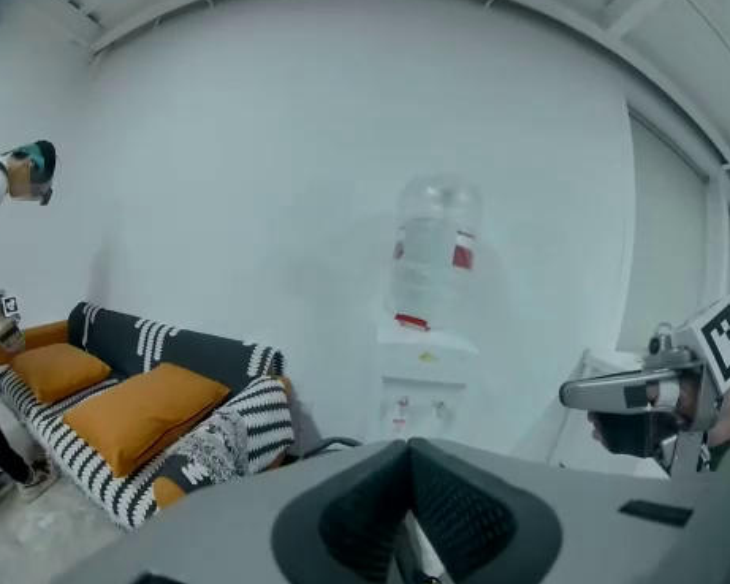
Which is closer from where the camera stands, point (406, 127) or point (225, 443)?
point (225, 443)

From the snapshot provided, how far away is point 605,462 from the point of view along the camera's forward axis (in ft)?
1.899

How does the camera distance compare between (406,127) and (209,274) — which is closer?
(406,127)

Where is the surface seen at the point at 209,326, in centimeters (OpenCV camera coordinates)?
(-70.6, 14.3, 100.6)

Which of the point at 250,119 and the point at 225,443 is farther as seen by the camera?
the point at 250,119

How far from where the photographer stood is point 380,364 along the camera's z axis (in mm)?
616

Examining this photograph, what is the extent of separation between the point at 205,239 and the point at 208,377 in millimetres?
589

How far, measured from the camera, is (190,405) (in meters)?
0.703

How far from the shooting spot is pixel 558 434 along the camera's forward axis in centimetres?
87.7

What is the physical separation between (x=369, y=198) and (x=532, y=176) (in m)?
0.716

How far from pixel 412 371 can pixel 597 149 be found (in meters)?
1.443

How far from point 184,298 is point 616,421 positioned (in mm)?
1391

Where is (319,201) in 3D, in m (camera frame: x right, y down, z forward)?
(-0.185, -0.357, 0.935)

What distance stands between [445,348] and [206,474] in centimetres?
66.2

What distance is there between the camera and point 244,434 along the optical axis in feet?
1.867

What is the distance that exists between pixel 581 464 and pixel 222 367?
5.664ft

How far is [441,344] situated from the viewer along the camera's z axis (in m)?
0.611

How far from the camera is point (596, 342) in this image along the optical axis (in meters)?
0.843

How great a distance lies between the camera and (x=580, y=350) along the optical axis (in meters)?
0.852

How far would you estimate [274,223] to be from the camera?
0.956 m

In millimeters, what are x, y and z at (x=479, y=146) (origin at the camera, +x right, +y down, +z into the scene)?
(455, -627, 863)
